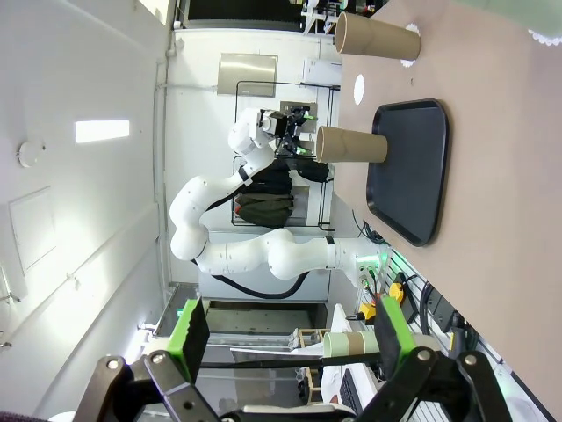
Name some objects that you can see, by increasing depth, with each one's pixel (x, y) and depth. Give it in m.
brown cardboard cup: [355, 34], 0.488 m
black tray: [404, 191], 0.619 m
brown cardboard cup: [333, 144], 0.674 m
white paper doily: [359, 83], 0.898 m
black clothes rack: [331, 89], 4.086 m
dark jacket: [245, 199], 4.208 m
dark jacket: [261, 214], 4.233 m
black clothes rack: [237, 161], 4.277 m

